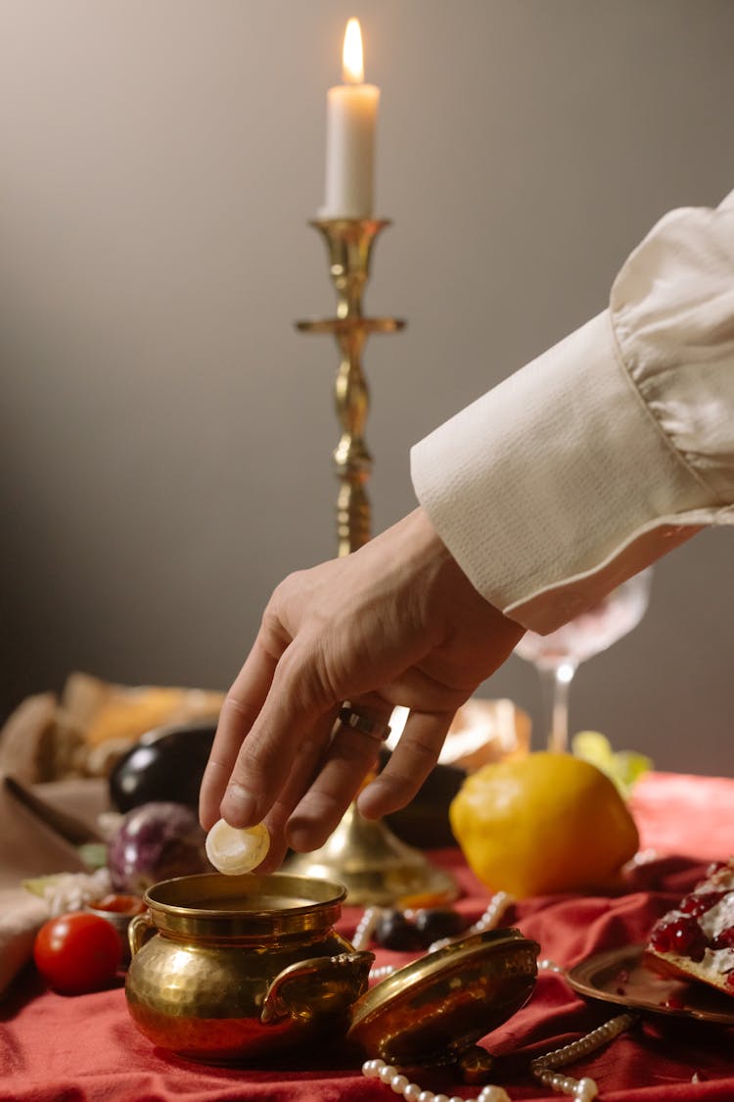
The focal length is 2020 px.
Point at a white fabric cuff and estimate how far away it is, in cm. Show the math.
Pixel: (559, 483)
Opposite edges: (467, 573), (640, 402)
Size in the image = √((640 − 467)² + (573 − 402)²) = 243 px
Actual size ≈ 8.4 cm
Depth = focal length × actual size ÷ size in the image = 2020 × 8.4 ÷ 243 = 69.8 cm
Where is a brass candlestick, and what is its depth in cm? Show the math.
Pixel: (353, 466)
Opposite edges: (343, 218), (375, 901)
Size in the image = √((375 − 343)² + (901 − 218)²) = 684 px
Actual size ≈ 33.8 cm
Depth = focal length × actual size ÷ size in the image = 2020 × 33.8 ÷ 684 = 99.8 cm
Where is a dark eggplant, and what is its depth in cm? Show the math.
Pixel: (189, 757)
Opposite edges: (120, 760), (447, 810)
Size in the image = √((447 − 120)² + (810 − 760)²) = 331 px
Actual size ≈ 17.4 cm
Depth = focal length × actual size ÷ size in the image = 2020 × 17.4 ÷ 331 = 106.2 cm
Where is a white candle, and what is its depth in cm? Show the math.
Pixel: (350, 135)
Opposite edges: (345, 217), (354, 19)
Size in the image = √((354 − 345)² + (217 − 19)²) = 198 px
Actual size ≈ 9.7 cm
Depth = focal length × actual size ÷ size in the image = 2020 × 9.7 ÷ 198 = 99.0 cm
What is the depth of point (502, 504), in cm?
69.6
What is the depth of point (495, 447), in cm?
69.7
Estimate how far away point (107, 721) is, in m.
1.28
